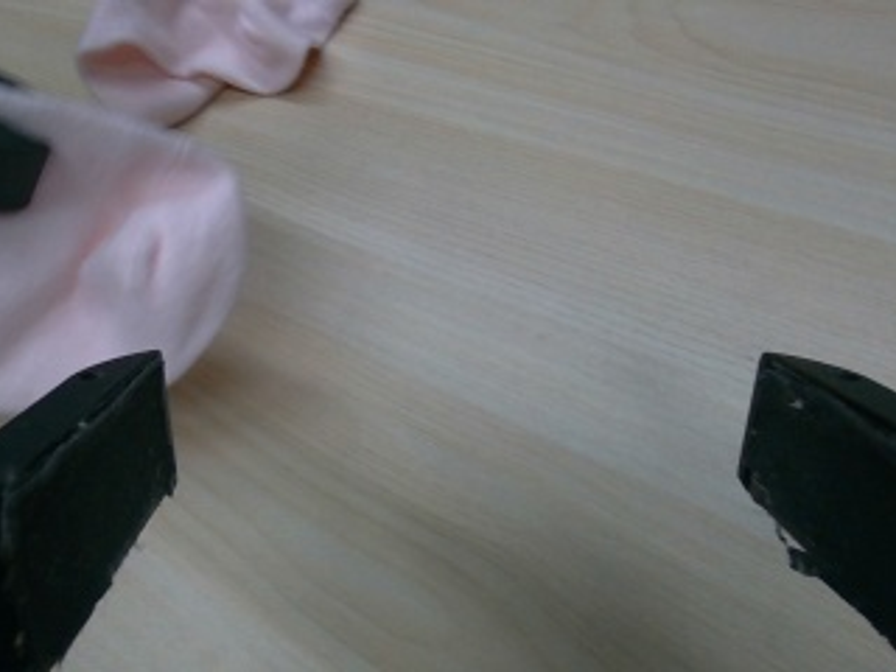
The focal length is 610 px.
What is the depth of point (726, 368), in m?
0.14
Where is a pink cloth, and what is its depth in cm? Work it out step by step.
Position in the image: (166, 49)
Endpoints: (79, 63), (303, 63)
Apparent size = 303 - 79 = 224 px
Real size: about 7.1 cm
Depth = focal length * real size / apparent size = 610 * 7.1 / 224 = 19.3 cm
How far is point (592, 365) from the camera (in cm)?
14.9
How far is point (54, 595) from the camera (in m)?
0.06
